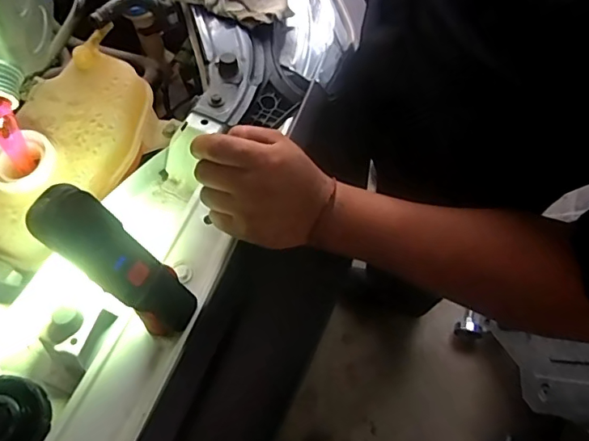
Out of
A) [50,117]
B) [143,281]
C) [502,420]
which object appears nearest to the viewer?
[143,281]

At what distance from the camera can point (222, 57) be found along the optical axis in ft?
1.69

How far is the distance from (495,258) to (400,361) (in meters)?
1.02

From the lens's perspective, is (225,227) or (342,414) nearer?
(225,227)

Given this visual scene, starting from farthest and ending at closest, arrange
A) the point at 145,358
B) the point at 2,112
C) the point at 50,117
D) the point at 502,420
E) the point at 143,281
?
the point at 502,420, the point at 50,117, the point at 2,112, the point at 145,358, the point at 143,281

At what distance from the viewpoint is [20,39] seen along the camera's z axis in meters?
0.40

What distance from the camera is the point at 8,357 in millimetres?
392

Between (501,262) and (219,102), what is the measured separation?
1.022 feet

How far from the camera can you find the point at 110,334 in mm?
405

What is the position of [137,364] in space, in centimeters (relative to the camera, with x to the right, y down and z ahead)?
(-12.5, 11.5, 38.6)

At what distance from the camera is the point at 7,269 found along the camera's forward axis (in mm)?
472

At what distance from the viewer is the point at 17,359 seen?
39.5cm

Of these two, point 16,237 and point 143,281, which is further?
point 16,237

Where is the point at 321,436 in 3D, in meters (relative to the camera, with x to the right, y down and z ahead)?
(0.069, 0.550, 1.234)

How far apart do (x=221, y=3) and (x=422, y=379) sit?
1.07m

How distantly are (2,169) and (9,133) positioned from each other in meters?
0.03

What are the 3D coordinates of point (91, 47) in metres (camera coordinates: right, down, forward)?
(-0.211, -0.180, 0.503)

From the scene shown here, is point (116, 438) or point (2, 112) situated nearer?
point (116, 438)

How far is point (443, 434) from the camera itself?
47.70 inches

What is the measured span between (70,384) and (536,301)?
1.185ft

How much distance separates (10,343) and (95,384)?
81mm

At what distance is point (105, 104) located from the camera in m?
0.48

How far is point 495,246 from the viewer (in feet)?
1.22
